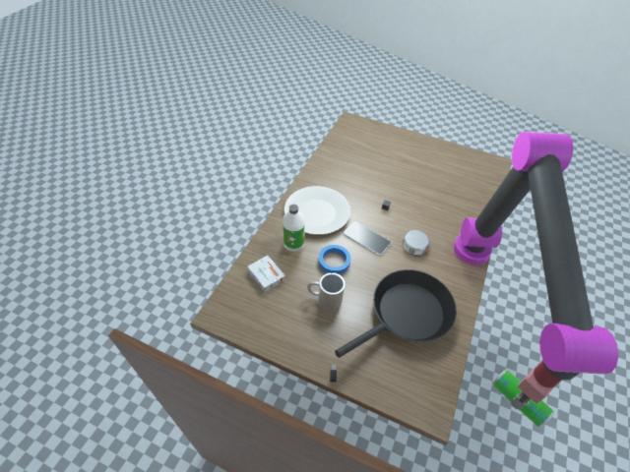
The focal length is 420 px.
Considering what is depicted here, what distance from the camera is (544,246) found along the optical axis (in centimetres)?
88.3

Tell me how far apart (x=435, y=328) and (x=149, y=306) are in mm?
1574

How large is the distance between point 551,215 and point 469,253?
467 millimetres

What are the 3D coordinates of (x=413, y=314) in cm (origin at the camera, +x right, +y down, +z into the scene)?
(29.2, 23.1, 122.9)

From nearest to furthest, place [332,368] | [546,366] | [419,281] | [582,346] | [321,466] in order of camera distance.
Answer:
[582,346] < [546,366] < [321,466] < [332,368] < [419,281]

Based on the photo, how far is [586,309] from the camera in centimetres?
80.6

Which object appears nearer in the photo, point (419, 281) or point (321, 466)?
point (321, 466)

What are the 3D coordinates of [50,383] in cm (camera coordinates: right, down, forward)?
(-121.8, 67.8, 192.0)

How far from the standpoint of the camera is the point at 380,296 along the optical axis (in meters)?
1.252

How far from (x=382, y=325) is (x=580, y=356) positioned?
1.617 ft

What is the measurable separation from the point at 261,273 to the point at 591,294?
2.017 metres

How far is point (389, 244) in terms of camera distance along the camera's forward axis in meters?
1.390

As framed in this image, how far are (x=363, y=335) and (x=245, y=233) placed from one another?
153.9 centimetres

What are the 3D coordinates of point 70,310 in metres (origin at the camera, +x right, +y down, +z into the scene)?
(-1.269, 0.386, 2.160)

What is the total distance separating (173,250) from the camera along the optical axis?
2430mm

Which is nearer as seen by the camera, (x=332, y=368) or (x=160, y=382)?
(x=160, y=382)

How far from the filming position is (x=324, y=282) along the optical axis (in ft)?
4.018

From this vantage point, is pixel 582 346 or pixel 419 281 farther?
pixel 419 281

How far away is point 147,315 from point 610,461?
7.348 ft

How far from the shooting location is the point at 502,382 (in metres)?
1.004

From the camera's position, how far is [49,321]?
6.948 ft

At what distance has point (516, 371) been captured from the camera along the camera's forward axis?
6.654ft

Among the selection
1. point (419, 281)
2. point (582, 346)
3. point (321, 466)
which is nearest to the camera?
point (582, 346)
